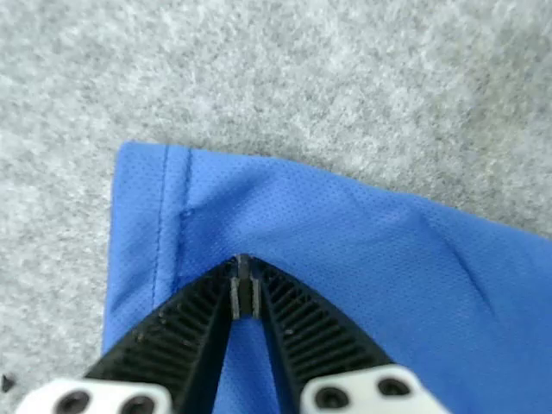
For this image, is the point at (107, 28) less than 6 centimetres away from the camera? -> No.
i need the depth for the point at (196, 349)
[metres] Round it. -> 0.09 metres.
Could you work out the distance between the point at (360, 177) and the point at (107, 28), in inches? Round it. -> 3 inches.
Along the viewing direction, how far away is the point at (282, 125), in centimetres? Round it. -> 11 centimetres.
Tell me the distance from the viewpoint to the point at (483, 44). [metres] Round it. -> 0.11 metres.
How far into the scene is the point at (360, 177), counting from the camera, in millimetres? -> 114 millimetres.
